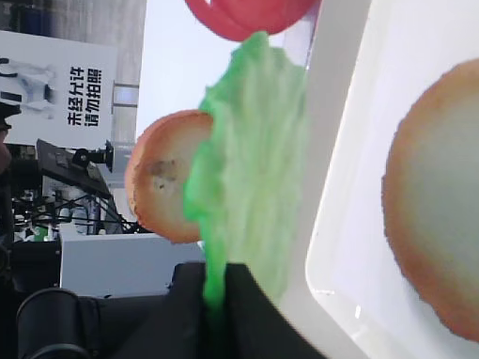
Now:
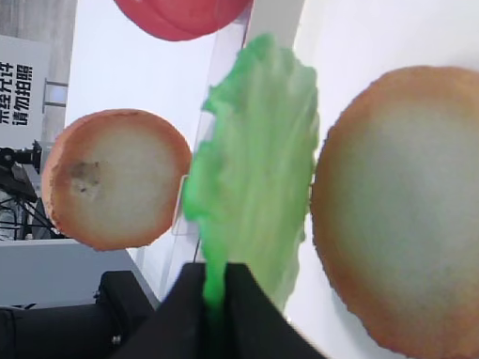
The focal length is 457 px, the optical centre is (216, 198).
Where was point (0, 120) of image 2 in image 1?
[73, 122]
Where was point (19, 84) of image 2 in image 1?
[89, 87]
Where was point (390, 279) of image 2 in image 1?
[463, 268]
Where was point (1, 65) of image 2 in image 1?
[73, 69]
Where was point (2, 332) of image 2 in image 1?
[88, 317]
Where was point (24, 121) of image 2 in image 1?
[95, 122]
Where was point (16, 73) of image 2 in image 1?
[87, 77]
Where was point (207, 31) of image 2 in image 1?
[275, 30]
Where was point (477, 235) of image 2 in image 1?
out of view
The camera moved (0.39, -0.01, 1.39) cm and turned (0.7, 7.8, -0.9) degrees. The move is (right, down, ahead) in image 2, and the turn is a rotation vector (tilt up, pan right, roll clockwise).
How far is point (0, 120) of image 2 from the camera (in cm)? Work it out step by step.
Same point in image 1: (73, 122)
Lens distortion: small
With the camera's turn undone = (73, 122) rotated by (-0.7, -7.8, 0.9) degrees = (3, 121)
Shift in x = 3 - 0 = 3 px, too small to triangulate
Estimated depth ≈ 229.5 cm
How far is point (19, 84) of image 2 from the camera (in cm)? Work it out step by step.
Same point in image 1: (89, 87)
Lens distortion: small
With the camera's turn undone = (89, 87) rotated by (-0.7, -7.8, 0.9) degrees = (21, 85)
Shift in x = 21 - 19 = 2 px, too small to triangulate
Estimated depth ≈ 229.1 cm
